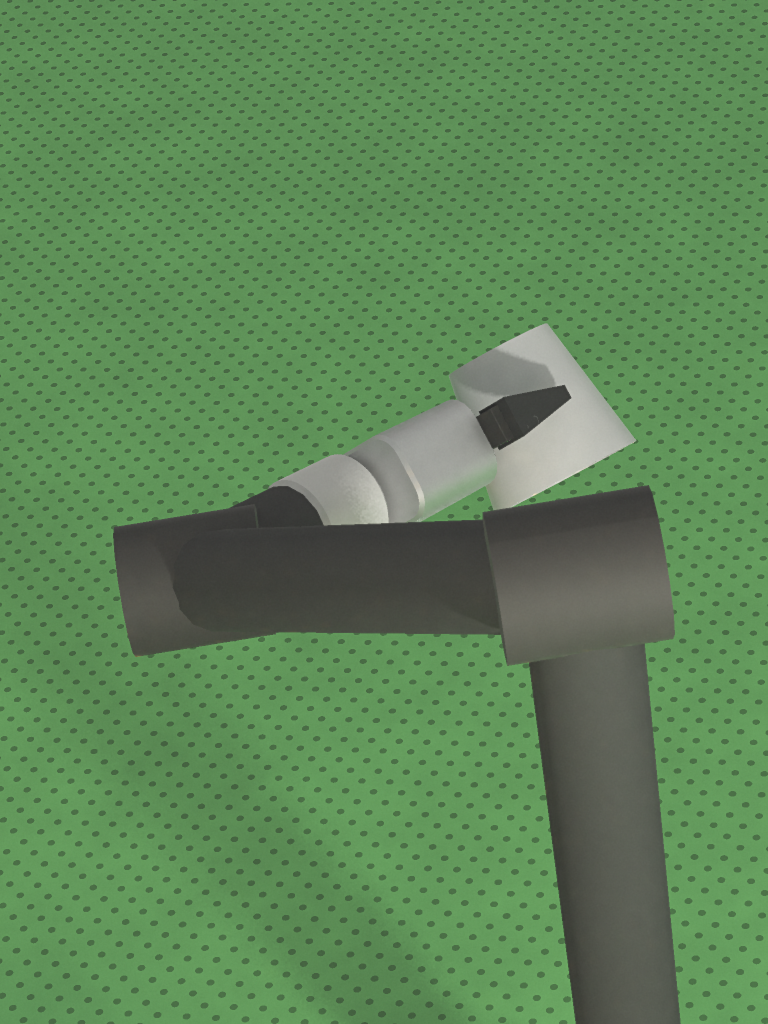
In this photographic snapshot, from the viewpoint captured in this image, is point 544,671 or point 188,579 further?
point 188,579

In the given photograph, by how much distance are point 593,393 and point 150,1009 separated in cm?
49.7

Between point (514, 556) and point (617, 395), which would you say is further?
point (617, 395)

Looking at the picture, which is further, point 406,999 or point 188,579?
point 406,999

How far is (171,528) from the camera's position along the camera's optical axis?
176.6cm

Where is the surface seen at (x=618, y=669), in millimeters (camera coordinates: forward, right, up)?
(1518, 101, -68)

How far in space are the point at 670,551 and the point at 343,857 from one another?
1.115 feet

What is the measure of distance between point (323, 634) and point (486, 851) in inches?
9.33

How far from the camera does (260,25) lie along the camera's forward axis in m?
2.95

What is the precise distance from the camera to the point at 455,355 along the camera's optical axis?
258.3 cm

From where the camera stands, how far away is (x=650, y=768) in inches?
62.21

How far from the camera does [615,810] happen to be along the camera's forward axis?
157.9 centimetres

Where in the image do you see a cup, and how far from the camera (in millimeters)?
[559,433], 1901 millimeters

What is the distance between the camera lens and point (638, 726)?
155.3cm

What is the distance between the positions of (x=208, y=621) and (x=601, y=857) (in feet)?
0.83

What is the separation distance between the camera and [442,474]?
1.83 meters

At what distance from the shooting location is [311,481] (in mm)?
1818

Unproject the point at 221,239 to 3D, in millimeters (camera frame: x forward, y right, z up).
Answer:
(2727, -125, 210)
